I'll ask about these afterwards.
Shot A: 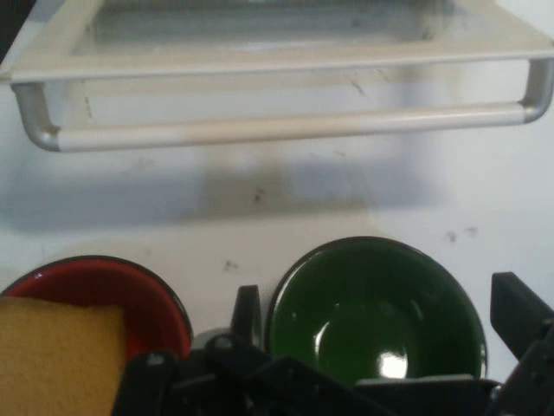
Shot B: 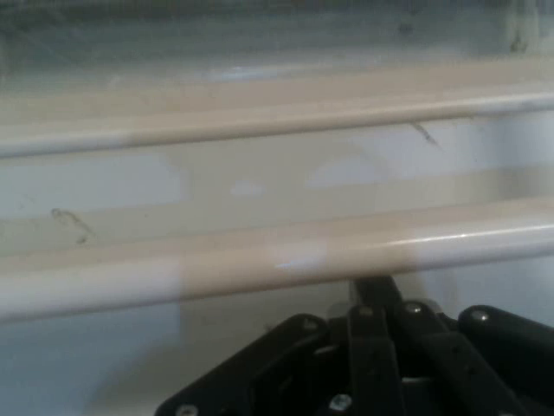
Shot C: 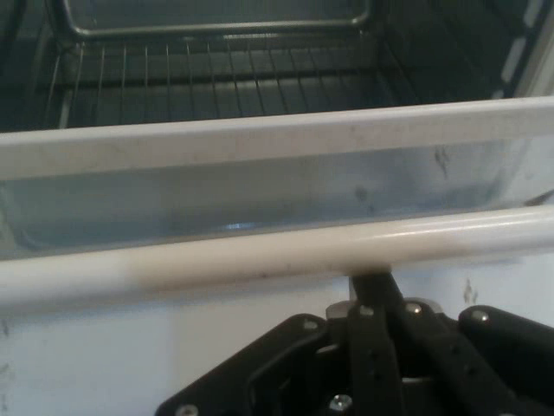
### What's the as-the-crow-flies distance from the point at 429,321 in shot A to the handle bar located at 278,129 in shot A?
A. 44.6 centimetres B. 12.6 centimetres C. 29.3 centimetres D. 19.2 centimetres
D.

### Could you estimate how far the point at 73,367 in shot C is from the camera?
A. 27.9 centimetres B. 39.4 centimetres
B.

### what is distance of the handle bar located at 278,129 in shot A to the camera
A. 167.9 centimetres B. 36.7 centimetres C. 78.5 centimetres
B.

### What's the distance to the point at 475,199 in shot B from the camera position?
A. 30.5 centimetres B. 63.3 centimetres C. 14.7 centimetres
A.

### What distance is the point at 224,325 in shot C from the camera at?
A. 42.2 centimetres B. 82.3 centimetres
A.

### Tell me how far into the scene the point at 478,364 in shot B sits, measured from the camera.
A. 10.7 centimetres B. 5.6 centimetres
A.

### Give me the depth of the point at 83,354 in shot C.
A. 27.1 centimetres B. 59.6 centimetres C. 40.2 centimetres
C.

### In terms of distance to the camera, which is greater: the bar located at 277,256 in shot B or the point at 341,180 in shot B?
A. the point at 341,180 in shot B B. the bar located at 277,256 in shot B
A.

